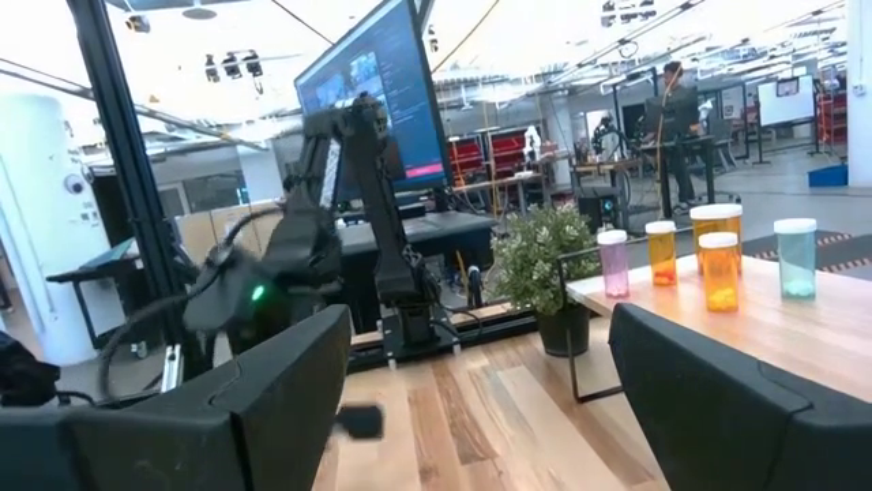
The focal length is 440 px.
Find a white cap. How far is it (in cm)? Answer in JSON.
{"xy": [722, 239], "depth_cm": 34.6}
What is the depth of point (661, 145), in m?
4.441
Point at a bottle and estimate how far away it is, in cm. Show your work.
Pixel: (795, 231)
Edges: (795, 218), (795, 298)
Span in the image = 298 - 218 = 80 px
True span ≈ 6.6 cm
Distance = focal length × true span / span in the image = 440 × 6.6 / 80 = 36.3 cm
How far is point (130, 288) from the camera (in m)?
3.625
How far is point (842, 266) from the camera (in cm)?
280.3
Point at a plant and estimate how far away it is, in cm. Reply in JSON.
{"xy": [549, 233], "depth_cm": 58.4}
